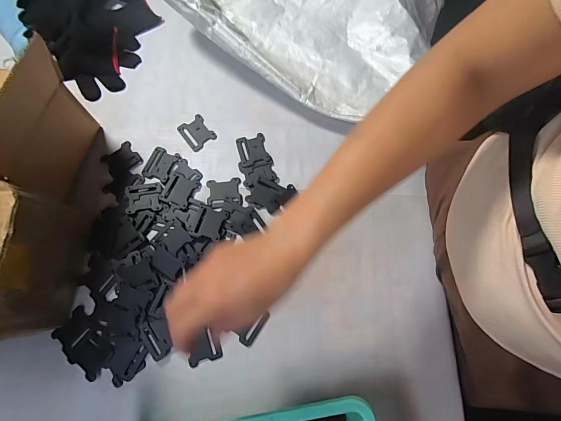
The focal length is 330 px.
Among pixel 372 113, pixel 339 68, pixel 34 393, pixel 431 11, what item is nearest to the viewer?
pixel 372 113

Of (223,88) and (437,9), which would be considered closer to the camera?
(223,88)

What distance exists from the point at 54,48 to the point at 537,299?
28.90 inches

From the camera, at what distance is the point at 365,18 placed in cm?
54.1

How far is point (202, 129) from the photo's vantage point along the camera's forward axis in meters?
0.513

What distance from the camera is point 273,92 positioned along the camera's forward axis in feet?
1.738

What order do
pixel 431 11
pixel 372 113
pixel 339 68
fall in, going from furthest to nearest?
pixel 431 11 → pixel 339 68 → pixel 372 113

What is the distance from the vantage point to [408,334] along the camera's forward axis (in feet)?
1.417

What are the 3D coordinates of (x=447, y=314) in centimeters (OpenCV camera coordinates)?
(22.0, 13.8, 43.1)

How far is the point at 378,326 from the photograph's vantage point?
0.437m

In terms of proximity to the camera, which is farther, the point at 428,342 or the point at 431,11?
the point at 431,11

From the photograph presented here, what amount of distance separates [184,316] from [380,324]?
0.286 meters

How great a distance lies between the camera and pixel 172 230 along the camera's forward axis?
46.1 cm

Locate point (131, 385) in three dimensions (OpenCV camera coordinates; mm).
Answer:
(-188, 221, 412)

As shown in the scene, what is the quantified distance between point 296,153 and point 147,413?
403mm

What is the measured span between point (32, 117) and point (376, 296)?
1.611ft

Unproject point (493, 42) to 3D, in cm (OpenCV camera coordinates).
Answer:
(14.7, -11.6, 22.4)

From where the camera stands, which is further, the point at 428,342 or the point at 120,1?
the point at 120,1

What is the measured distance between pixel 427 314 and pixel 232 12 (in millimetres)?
551

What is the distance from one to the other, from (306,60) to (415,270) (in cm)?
36.6

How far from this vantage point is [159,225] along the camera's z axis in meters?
0.471

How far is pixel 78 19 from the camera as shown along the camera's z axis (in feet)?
1.610

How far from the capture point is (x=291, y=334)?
1.416 ft
